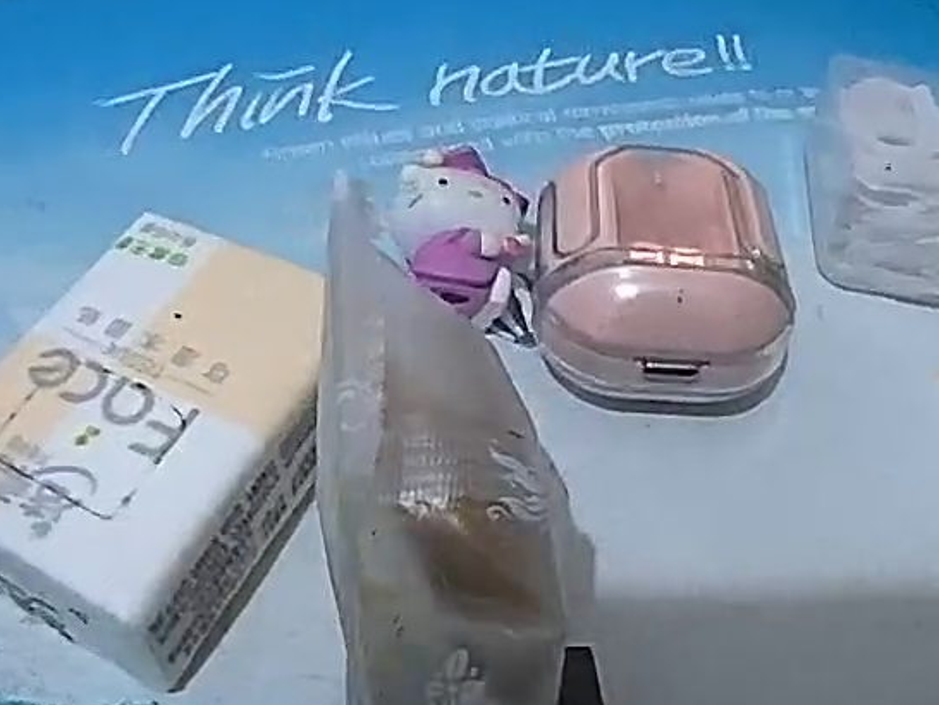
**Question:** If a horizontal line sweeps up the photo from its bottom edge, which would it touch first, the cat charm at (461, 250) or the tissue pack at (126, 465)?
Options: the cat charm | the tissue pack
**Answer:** the tissue pack

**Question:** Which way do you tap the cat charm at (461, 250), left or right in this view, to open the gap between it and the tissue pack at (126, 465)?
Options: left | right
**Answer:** right

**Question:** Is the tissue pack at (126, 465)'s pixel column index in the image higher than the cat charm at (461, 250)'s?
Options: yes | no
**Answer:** no

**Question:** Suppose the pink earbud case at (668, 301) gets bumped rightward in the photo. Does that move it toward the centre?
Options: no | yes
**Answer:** no

